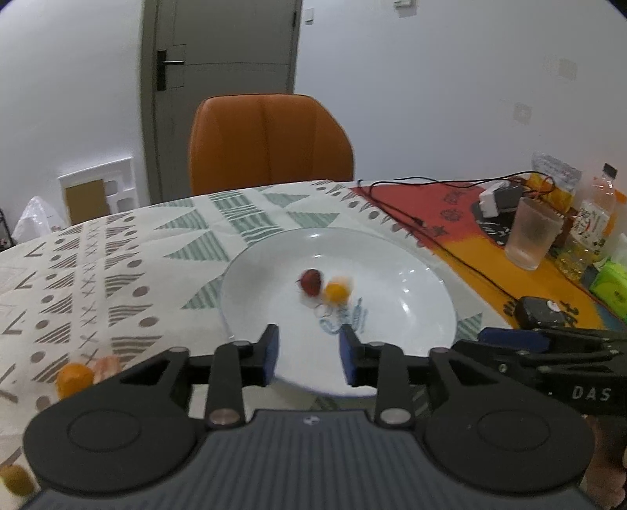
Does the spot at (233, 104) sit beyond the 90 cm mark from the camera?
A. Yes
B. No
B.
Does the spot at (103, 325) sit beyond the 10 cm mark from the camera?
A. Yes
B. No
A.
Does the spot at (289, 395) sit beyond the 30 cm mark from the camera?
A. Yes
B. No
B.
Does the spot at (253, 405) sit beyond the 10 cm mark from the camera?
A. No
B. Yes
B.
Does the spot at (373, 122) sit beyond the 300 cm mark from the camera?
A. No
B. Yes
A.
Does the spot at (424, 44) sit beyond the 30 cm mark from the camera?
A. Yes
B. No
A.
